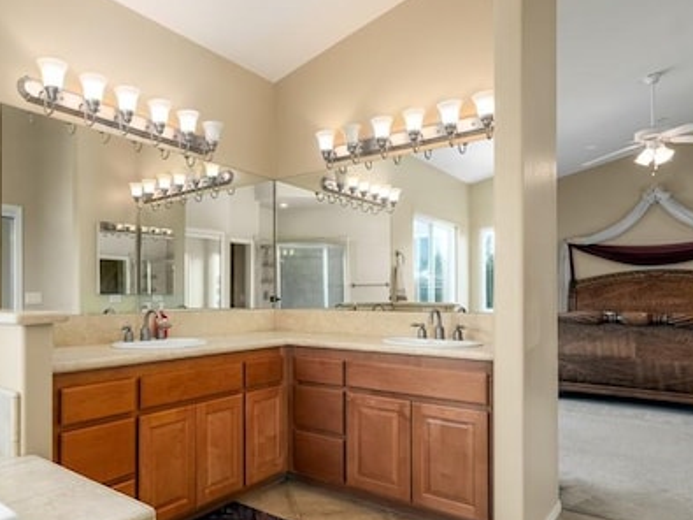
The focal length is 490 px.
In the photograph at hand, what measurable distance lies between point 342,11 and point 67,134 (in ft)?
6.16

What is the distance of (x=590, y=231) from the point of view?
25.5ft

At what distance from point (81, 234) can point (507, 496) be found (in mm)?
2320

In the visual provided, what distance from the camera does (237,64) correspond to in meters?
3.41

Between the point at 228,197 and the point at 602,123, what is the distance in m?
4.57

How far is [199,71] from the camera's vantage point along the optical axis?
10.2ft

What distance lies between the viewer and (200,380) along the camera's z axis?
226 cm

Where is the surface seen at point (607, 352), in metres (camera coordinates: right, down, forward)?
(2.50, 0.93, 5.24)

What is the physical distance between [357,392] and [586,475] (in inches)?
67.3

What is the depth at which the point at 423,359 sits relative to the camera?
7.92 feet

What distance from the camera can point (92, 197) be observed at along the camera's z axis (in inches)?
94.8

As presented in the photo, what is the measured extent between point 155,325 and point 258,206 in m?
1.25

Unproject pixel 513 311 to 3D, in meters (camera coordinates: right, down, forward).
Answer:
(0.67, 0.22, 2.17)

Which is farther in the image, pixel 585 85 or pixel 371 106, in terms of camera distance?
pixel 585 85

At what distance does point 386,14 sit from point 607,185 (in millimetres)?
5550

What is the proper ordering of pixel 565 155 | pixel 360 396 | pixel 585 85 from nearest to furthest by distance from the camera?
pixel 360 396 < pixel 585 85 < pixel 565 155

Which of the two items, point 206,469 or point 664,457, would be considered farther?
point 664,457

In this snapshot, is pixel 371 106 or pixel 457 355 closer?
pixel 457 355

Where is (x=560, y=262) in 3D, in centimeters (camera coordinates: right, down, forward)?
(300, 8, 771)

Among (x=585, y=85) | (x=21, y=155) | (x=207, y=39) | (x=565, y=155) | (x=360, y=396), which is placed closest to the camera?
(x=21, y=155)

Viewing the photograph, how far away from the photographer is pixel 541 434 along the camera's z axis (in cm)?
241

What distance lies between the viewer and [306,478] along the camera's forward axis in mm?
2752

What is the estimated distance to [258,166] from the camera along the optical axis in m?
3.56
